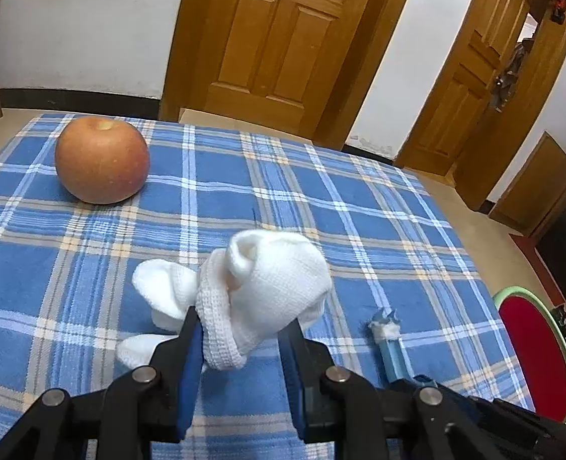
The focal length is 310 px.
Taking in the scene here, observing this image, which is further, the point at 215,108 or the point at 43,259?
the point at 215,108

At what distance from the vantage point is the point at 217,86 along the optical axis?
1.548m

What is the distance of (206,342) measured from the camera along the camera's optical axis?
0.101 m

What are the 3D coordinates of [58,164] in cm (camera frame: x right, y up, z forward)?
(-15.8, 4.9, 17.5)

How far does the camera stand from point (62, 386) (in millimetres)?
114

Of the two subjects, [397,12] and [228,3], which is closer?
[397,12]

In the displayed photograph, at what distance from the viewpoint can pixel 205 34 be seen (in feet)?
4.389

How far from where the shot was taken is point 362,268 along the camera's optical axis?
0.259 meters

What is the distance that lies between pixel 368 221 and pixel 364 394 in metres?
0.259

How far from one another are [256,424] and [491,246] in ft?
7.256

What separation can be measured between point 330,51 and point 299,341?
1720 mm

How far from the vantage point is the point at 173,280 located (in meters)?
0.116

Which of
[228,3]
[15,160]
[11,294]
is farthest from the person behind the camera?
[228,3]

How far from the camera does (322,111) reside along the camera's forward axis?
1719mm

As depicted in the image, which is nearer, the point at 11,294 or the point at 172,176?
the point at 11,294

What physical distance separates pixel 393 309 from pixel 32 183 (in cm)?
32.4

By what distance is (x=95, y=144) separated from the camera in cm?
17.8

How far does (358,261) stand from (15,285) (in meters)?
0.265

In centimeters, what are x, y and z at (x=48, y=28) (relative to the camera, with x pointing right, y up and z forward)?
(-107.7, 99.0, 91.6)

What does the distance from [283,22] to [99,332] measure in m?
1.651

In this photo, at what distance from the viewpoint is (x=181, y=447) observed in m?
0.119

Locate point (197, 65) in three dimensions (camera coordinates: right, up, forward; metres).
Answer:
(-0.435, 0.892, 1.450)

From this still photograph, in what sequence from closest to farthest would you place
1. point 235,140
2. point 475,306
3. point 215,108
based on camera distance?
1. point 475,306
2. point 235,140
3. point 215,108
